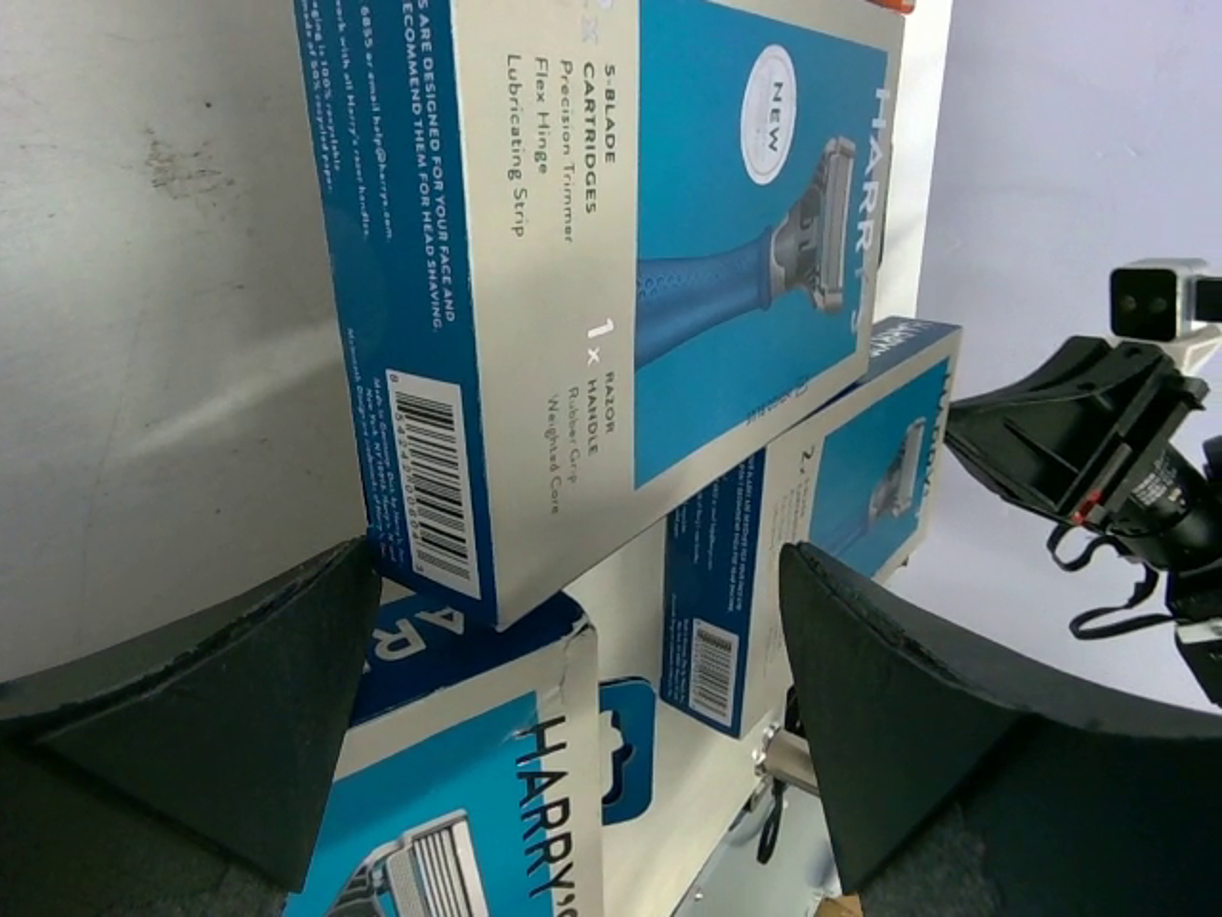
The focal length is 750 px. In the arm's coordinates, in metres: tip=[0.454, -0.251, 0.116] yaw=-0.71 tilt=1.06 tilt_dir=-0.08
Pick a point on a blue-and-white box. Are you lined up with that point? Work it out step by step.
Blue-and-white box: at (464, 807)
Spot straight below the gripper: (581, 553)
Gap right in the image ≈ -0.023 m
Gap up in the image ≈ -0.056 m
Image right, in the arm's axes = (cos(yaw), sin(yaw)) = (cos(-0.71), sin(-0.71)) = (0.758, -0.652)
Image up, in the arm's axes = (-sin(yaw), cos(yaw)) = (0.652, 0.758)
Move = gap right * image right + gap up * image up = -0.023 * (0.758, -0.652) + (-0.056) * (0.652, 0.758) = (-0.054, -0.027) m
Target = tip + move = (0.454, -0.251) + (-0.054, -0.027) = (0.400, -0.278) m
Distance to move = sqrt((-0.054)^2 + (-0.027)^2) = 0.060 m
Lined up (within 0.02 m)? 0.060 >= 0.02, so no
